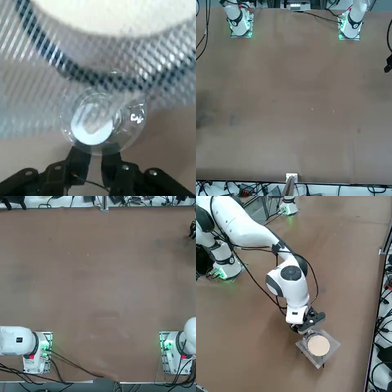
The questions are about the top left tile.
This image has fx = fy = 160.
Okay, the spot at x=137, y=181 versus the spot at x=160, y=112: which one's closer to the camera? The spot at x=137, y=181, by the look of it.
Does the gap between the lens and the spot at x=13, y=169 exceed 30cm? Return a boolean. false
Determine whether the spot at x=157, y=187 is located at a distance greater than 4cm from the camera. Return a boolean. true
Taking depth into account, what's the distance between the spot at x=149, y=161 and the spot at x=157, y=187? 9.9cm or so.
